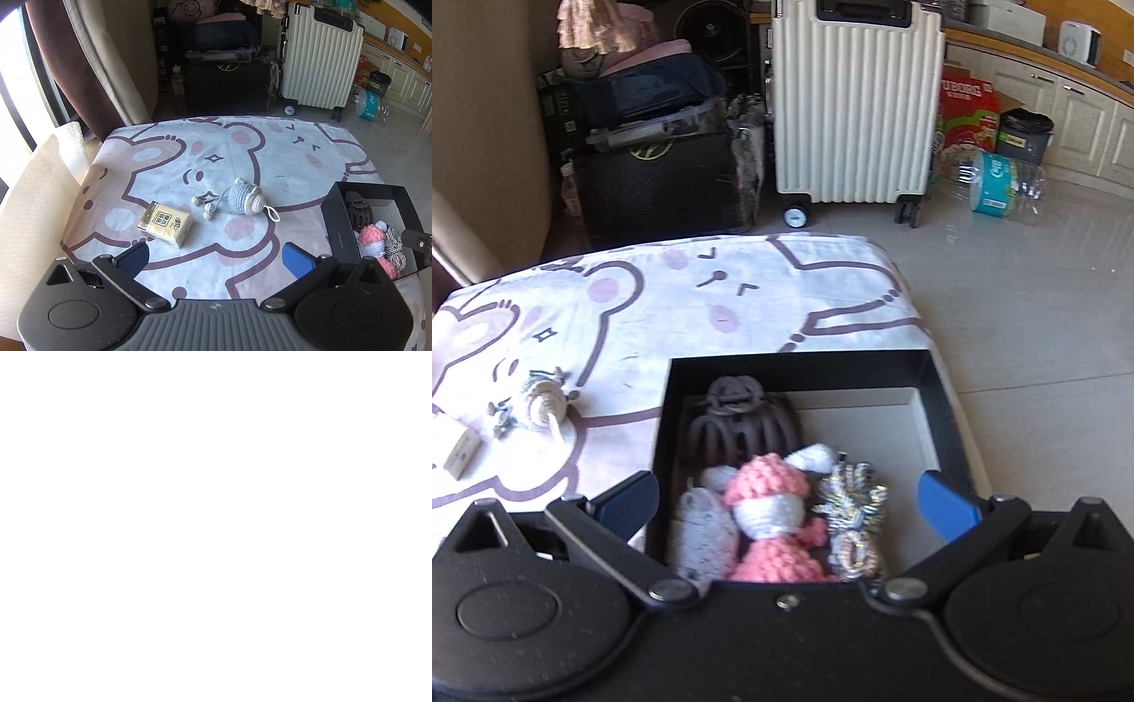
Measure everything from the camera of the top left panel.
[request] From this vantage point, how far off is the black box at pixel (340,230)?
(1) 16.4 cm (2) 26.0 cm
[reply] 2
[request] In terms of distance to the camera, which is greater: the yellow tissue packet at pixel (165,225) or the bear-print cloth at pixel (269,151)?
(1) the bear-print cloth (2) the yellow tissue packet
[reply] 1
[request] what is distance of pixel (171,40) to the camera
(1) 53.4 cm (2) 76.0 cm (3) 37.5 cm
[reply] 2
